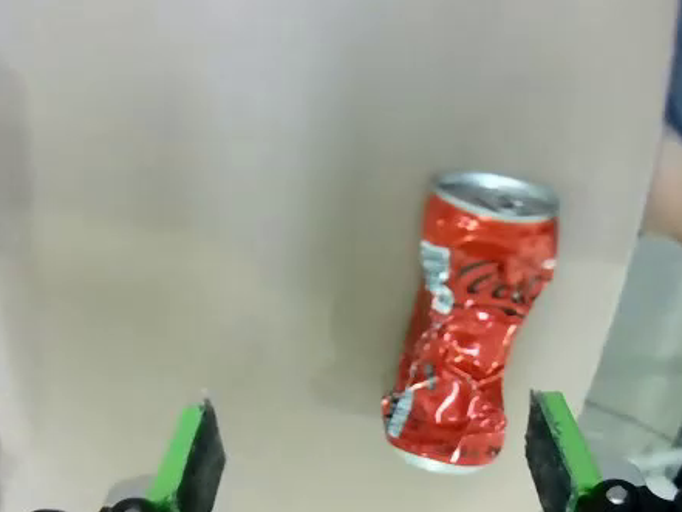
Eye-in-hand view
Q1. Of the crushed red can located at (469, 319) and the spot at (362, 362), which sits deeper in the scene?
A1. The spot at (362, 362).

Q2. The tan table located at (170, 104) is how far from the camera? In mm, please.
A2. About 209 mm.

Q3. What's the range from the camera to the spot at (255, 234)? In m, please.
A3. About 0.230 m.

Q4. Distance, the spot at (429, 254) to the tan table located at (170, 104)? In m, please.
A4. About 0.116 m.

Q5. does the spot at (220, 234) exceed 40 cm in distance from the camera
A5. No.

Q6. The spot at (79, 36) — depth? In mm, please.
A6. About 195 mm.

